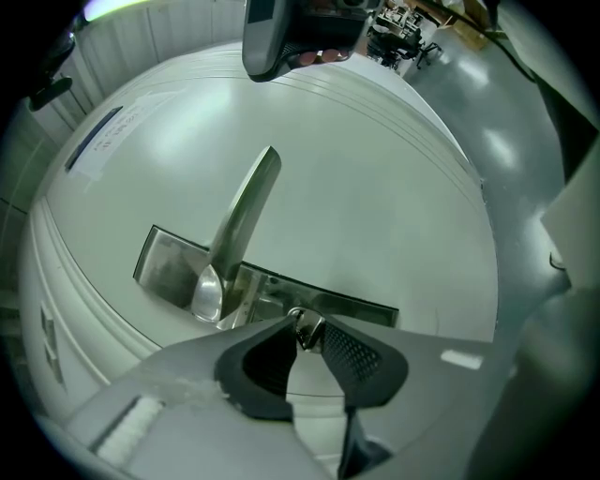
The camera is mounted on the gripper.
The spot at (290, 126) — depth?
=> 198 mm
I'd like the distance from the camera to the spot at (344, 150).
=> 209 mm
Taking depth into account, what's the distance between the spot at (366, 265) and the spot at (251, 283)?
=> 136 mm
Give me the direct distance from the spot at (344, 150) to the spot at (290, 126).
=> 100 mm
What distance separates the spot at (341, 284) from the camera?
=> 155 mm
